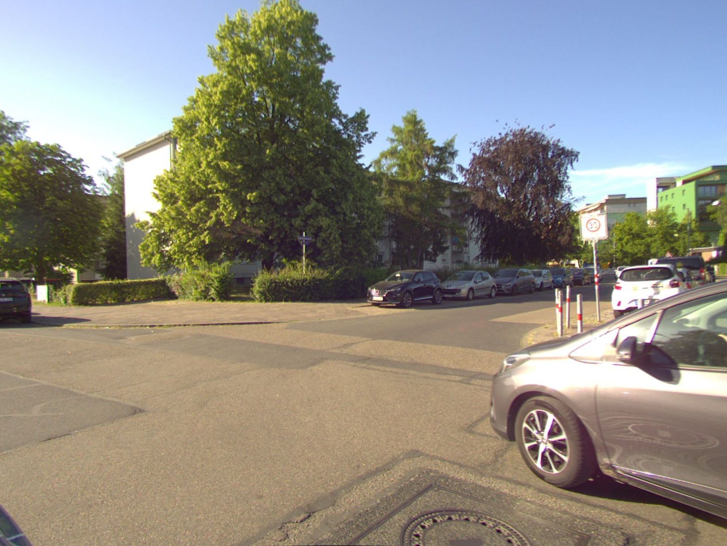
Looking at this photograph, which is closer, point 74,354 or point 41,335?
point 74,354

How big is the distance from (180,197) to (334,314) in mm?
14156

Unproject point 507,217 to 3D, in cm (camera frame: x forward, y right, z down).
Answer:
(5791, 1804, -677)

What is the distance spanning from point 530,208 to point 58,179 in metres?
51.3

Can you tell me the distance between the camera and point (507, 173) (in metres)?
58.9

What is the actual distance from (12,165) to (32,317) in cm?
1894

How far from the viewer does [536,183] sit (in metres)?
59.1

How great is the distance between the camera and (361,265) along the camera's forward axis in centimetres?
2561

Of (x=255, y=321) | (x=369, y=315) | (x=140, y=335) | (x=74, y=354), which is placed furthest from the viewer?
(x=369, y=315)

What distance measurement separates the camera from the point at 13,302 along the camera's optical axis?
1442 centimetres

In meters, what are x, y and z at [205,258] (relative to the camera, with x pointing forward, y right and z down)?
(23.19, -8.23, -0.71)

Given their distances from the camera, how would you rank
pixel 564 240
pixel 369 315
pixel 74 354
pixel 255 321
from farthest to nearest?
pixel 564 240, pixel 369 315, pixel 255 321, pixel 74 354

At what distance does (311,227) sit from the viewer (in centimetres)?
2238

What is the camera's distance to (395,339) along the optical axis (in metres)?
9.91

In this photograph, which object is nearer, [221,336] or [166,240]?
[221,336]

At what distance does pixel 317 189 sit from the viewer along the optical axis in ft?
79.2

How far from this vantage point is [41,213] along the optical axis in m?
29.1

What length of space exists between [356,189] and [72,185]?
20980 mm

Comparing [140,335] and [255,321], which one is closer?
[140,335]

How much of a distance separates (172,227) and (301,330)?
14789mm

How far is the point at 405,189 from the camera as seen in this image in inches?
1418

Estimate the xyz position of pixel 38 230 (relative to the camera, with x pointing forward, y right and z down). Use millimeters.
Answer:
(30121, -22447, -2807)

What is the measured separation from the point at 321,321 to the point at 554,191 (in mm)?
52989
